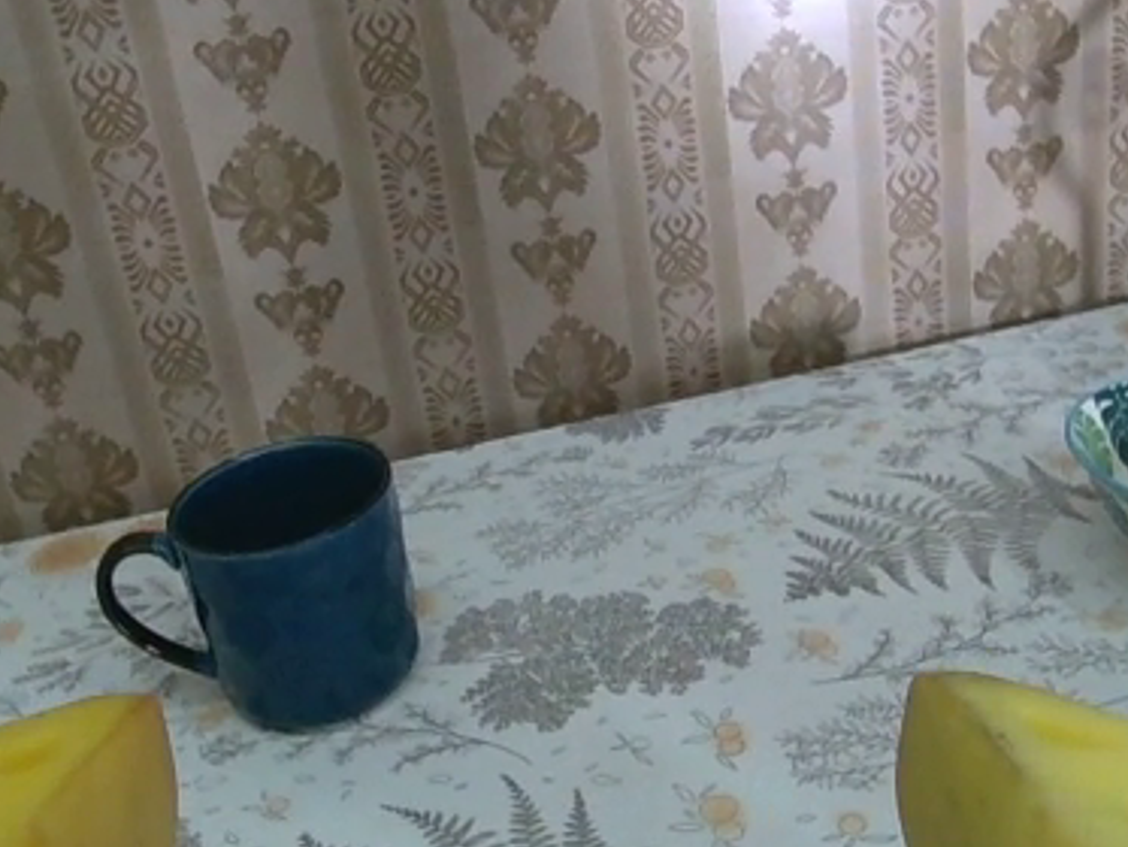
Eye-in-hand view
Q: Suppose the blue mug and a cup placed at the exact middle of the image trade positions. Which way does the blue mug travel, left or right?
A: Right
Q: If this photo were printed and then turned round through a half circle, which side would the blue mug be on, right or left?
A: Right
